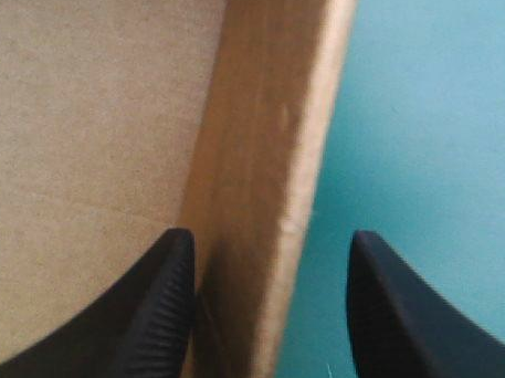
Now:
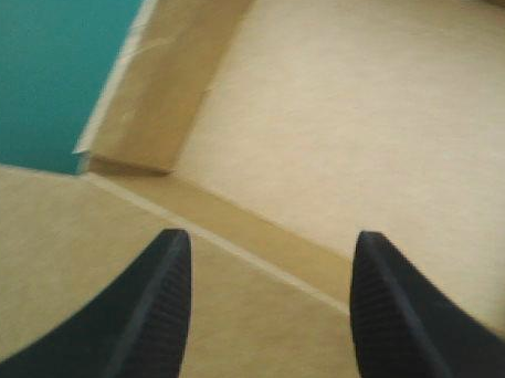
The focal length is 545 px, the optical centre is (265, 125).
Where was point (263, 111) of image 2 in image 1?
out of view
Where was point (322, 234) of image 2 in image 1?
out of view
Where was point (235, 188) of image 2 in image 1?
out of view
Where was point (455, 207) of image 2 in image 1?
out of view
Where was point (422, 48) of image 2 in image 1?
out of view
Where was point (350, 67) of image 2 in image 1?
out of view
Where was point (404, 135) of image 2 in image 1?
out of view
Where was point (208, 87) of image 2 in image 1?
out of view
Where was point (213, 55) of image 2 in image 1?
out of view
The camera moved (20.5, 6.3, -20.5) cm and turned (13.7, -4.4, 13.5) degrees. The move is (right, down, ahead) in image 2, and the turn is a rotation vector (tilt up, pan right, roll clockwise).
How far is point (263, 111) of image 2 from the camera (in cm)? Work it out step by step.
In image 1: out of view, so can't triangulate
Depth ~ 35.0 cm
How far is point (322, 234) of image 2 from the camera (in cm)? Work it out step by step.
In image 1: out of view, so can't triangulate
Depth ~ 32.9 cm
